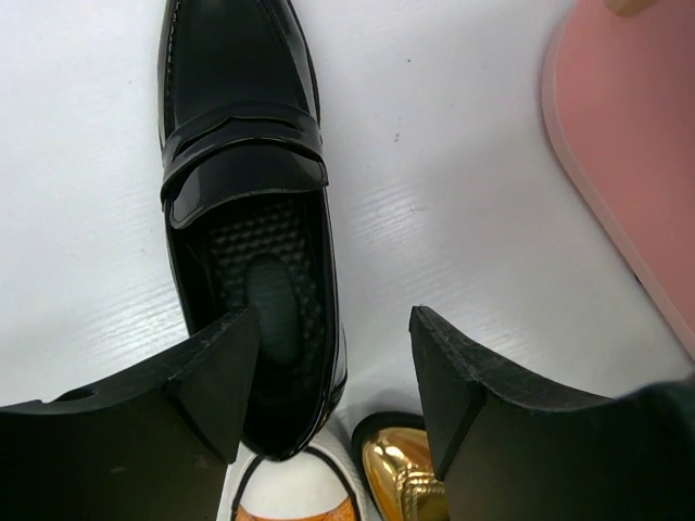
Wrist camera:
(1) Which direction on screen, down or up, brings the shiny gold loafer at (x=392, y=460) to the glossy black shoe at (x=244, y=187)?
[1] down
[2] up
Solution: [2] up
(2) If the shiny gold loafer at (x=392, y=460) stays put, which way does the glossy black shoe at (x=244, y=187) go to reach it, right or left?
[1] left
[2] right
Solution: [2] right
